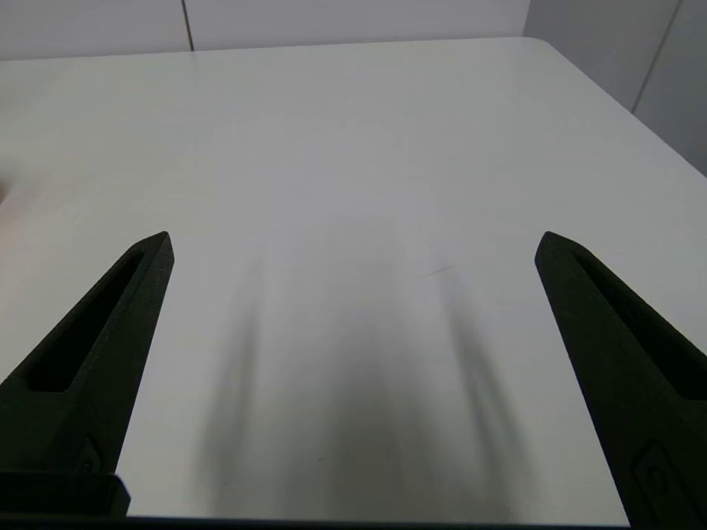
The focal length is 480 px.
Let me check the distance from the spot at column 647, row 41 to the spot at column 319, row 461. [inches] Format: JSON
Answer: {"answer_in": 25.9}
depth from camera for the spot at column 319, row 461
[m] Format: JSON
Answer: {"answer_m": 0.192}
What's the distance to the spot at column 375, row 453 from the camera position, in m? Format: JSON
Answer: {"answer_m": 0.197}
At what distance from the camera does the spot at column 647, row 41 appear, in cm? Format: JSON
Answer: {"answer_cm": 61.0}
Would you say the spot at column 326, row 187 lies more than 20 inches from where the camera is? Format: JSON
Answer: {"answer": false}
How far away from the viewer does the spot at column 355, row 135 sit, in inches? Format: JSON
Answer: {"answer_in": 15.2}
